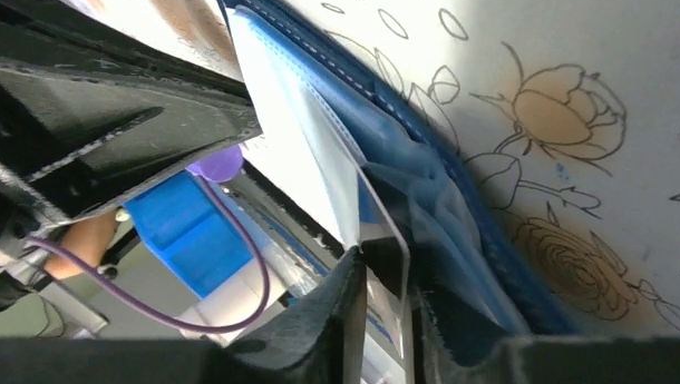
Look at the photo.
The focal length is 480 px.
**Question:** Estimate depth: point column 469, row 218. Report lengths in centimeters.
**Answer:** 10.0 centimeters or so.

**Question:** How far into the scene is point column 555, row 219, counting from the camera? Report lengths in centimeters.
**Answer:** About 8.6 centimeters.

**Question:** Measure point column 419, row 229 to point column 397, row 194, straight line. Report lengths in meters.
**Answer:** It comes to 0.009 meters.

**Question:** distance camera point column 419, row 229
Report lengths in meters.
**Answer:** 0.103 meters or so.

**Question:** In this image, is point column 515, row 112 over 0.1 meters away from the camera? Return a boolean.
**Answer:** false

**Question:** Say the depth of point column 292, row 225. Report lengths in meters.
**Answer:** Point column 292, row 225 sits about 0.330 meters away.

